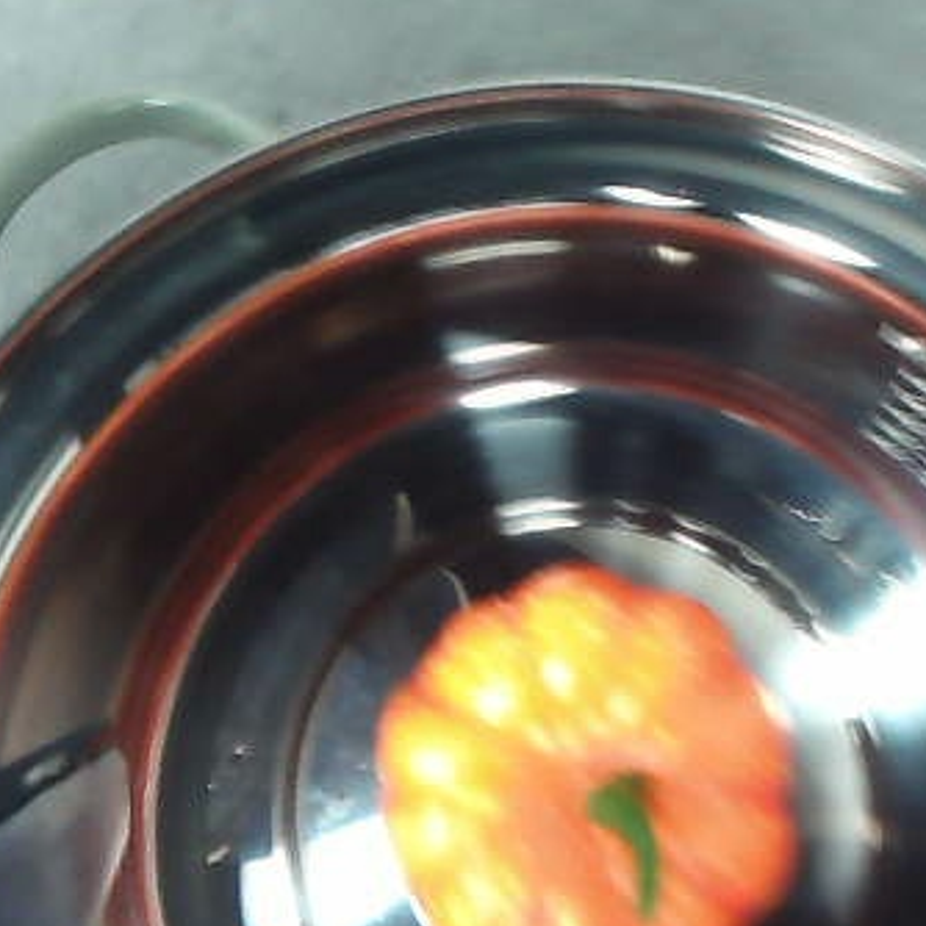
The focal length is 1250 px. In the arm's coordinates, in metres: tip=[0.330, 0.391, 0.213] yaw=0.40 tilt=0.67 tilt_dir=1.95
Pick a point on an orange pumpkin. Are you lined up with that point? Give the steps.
Orange pumpkin: at (586, 827)
Where the gripper would land if it went straight down: (553, 808)
Offset right in the image: about 0.006 m
Offset up in the image: about -0.004 m
Image right, in the arm's axes = (cos(yaw), sin(yaw)) = (cos(0.40), sin(0.40)) = (0.921, 0.389)
Image up, in the arm's axes = (-sin(yaw), cos(yaw)) = (-0.389, 0.921)
Move = offset right * image right + offset up * image up = 0.006 * (0.921, 0.389) + (-0.004) * (-0.389, 0.921) = (0.007, -0.001) m
New position = tip + move = (0.330, 0.391) + (0.007, -0.001) = (0.337, 0.390) m
Distance to move = sqrt(0.007^2 + (-0.001)^2) = 0.007 m
Lined up (within 0.02 m)? 0.007 < 0.02, so yes
